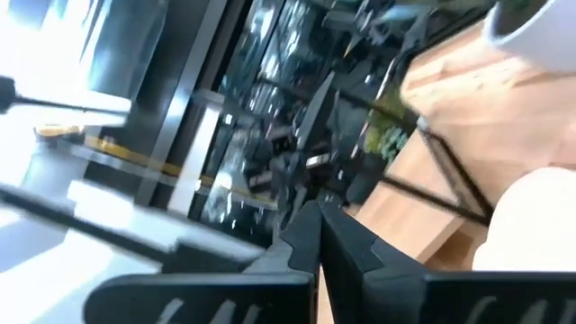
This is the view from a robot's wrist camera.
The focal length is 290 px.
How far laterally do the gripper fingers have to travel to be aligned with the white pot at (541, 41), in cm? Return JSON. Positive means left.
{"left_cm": -20.7}
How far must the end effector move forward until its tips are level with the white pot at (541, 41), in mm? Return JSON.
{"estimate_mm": 181}
